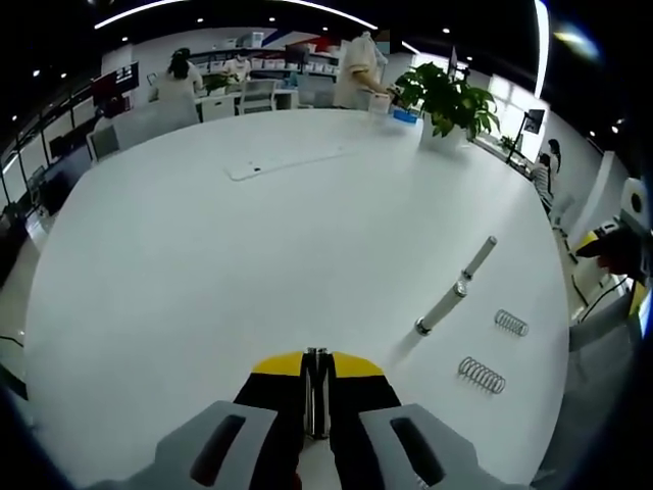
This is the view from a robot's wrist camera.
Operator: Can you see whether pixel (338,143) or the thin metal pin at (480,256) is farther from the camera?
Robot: pixel (338,143)
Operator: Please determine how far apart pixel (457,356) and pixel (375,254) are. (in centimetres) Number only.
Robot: 13.2
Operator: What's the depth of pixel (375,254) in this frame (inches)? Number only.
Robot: 8.7
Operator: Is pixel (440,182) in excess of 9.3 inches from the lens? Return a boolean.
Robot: True
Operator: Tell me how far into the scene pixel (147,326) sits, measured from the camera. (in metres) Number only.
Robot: 0.132
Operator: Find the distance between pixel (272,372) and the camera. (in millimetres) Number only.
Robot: 81
